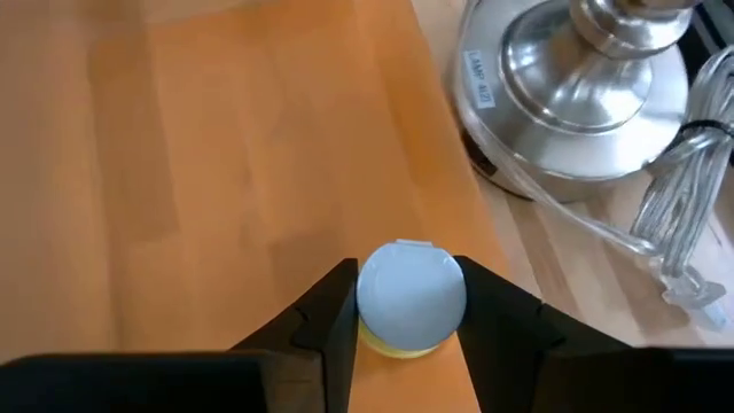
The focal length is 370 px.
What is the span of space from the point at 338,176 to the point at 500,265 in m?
0.102

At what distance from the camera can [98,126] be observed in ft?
0.705

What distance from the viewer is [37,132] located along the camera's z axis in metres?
0.212

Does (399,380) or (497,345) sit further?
(399,380)

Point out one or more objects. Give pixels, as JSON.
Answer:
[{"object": "clear cord", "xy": [677, 207]}]

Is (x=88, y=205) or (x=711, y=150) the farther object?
(x=88, y=205)

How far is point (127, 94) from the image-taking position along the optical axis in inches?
8.69

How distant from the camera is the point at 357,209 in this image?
8.22 inches

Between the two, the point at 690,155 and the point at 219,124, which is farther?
the point at 219,124

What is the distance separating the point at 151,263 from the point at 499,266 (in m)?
0.186

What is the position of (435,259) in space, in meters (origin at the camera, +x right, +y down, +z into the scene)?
(0.015, 0.013, 0.091)

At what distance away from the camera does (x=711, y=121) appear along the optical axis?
0.186 meters

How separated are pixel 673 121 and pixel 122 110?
0.994ft

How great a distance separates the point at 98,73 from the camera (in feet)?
0.733

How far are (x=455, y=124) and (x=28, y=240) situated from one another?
24.2cm

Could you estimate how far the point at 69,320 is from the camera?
0.188m

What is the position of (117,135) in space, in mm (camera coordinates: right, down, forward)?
(-149, -41, 214)

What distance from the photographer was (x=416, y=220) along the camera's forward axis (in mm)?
208
